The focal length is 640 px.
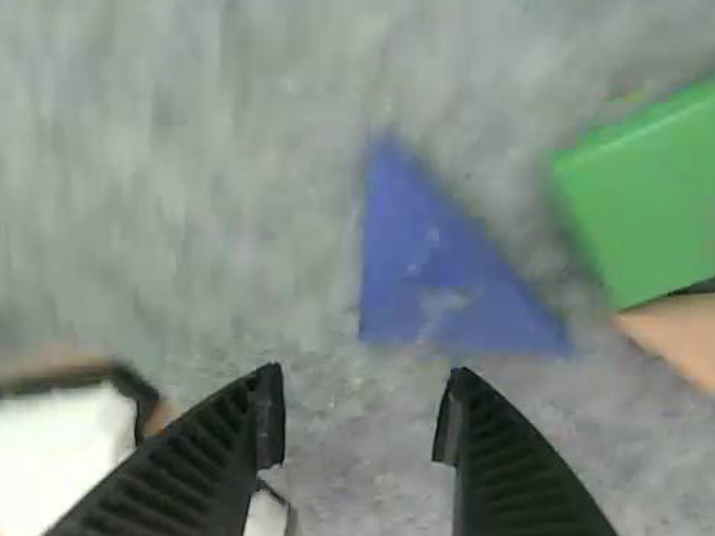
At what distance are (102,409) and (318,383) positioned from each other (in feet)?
0.191

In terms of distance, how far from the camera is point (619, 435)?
0.166 metres

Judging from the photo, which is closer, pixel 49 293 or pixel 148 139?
pixel 148 139

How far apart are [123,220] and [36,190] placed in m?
0.020

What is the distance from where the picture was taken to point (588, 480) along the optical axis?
0.577 ft

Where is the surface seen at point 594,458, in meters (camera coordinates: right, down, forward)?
(0.062, 0.050, 0.171)

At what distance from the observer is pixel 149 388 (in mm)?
175

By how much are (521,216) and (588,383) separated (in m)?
0.049

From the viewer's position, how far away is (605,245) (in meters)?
0.132

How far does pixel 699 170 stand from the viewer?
0.123 meters

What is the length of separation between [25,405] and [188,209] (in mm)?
82

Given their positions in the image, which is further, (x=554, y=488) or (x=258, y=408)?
(x=258, y=408)

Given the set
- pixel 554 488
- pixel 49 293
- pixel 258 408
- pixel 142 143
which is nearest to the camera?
pixel 554 488

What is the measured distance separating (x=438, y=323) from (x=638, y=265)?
0.147ft

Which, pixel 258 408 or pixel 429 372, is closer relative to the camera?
pixel 258 408

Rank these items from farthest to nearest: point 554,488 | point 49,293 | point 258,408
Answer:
point 49,293
point 258,408
point 554,488

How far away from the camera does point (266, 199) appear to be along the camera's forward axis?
14.1 centimetres

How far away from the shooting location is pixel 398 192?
5.37 inches

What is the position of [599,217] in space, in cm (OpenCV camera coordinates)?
(4.8, -1.0, 12.9)

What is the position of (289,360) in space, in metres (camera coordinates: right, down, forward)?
(-0.017, 0.024, 0.164)

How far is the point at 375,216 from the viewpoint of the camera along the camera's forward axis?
139 millimetres

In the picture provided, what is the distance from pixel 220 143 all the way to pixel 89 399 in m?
0.084

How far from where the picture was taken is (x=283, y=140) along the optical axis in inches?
5.26
